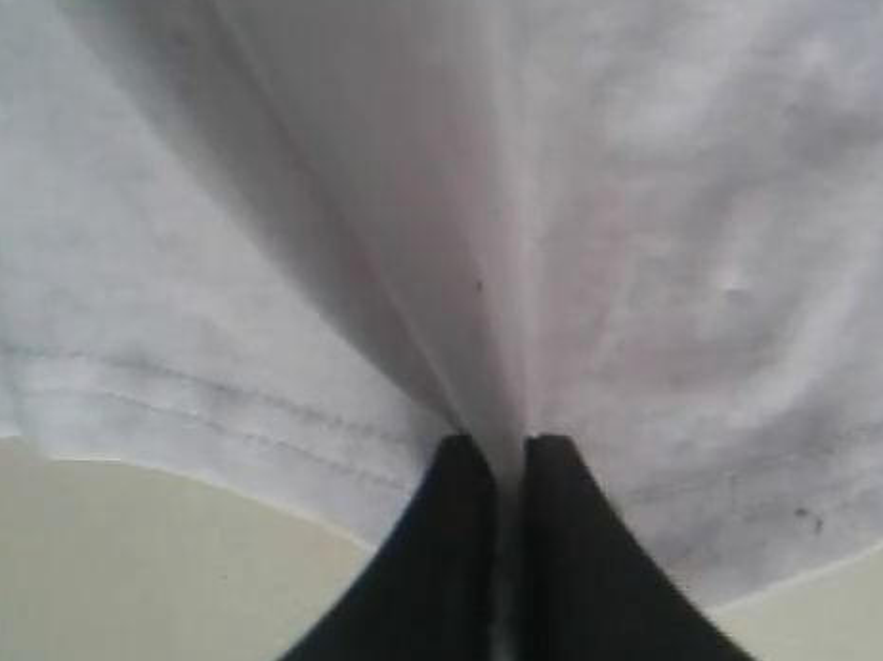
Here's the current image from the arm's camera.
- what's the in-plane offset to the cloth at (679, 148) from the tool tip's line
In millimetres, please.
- right 28 mm; up 35 mm
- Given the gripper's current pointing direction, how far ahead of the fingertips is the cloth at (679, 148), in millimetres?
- 49 mm
